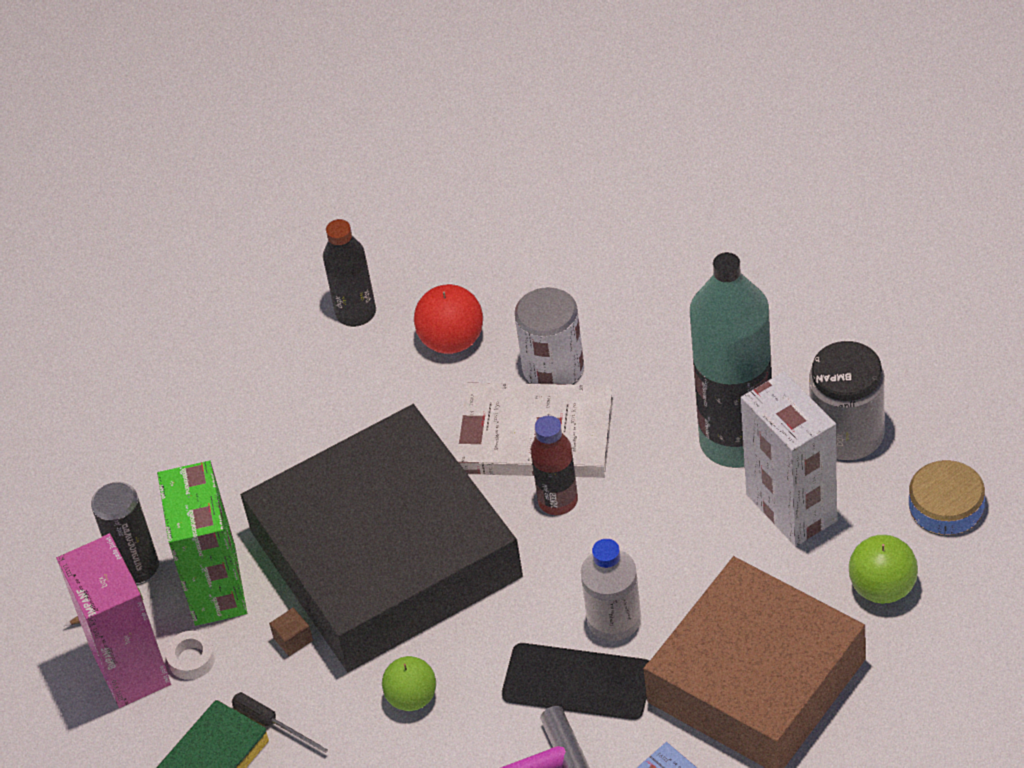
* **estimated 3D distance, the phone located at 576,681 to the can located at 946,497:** 0.5m.
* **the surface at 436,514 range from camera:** 3.3m.
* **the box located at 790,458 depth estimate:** 3.2m.
